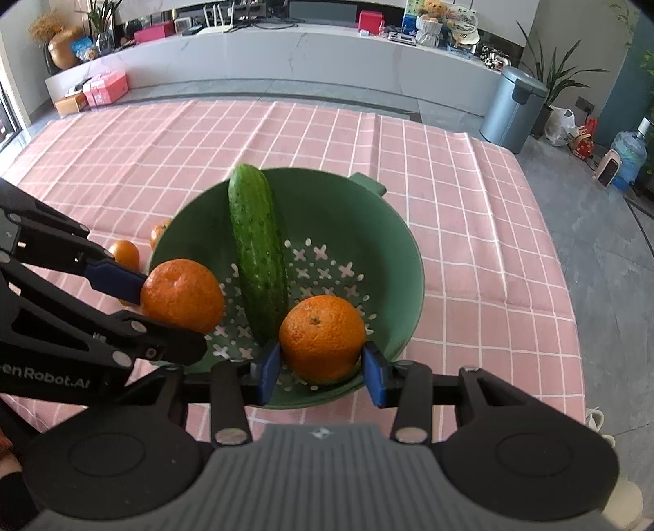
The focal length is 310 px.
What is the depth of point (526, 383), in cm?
23.9
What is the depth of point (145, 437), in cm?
5.0
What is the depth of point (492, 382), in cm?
7.6
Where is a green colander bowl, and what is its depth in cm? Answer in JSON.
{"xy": [348, 246], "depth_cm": 28.5}
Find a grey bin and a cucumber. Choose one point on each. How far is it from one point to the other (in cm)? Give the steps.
Grey bin: at (516, 105), depth ≈ 100.9 cm
Cucumber: at (262, 273), depth ≈ 22.7 cm
Difference across the image ≈ 118.7 cm
Depth difference = 100.9 - 22.7 = 78.2 cm
Distance = √(difference across the image² + depth difference²) = √(118.7² + 78.2²) = 142.1 cm
